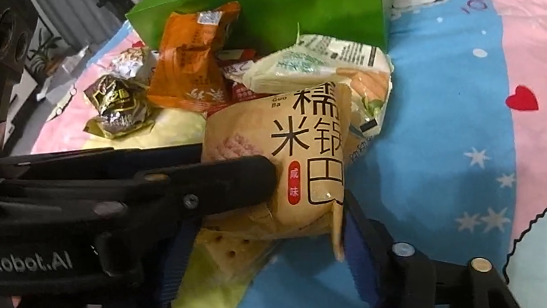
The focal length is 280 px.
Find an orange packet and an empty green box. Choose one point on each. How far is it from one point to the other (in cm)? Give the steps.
Orange packet: pixel (192, 56), depth ≈ 20.2 cm
Empty green box: pixel (284, 10), depth ≈ 20.5 cm
Difference in the image plane ≈ 7.8 cm
Depth difference = 20.5 − 20.2 = 0.3 cm
Total distance = √(difference in the image plane² + depth difference²) = √(7.8² + 0.3²) = 7.8 cm
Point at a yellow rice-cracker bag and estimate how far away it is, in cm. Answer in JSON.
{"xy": [297, 156], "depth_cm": 10.8}
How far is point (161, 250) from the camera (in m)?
0.075
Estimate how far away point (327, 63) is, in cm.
16.4
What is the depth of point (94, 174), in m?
0.120
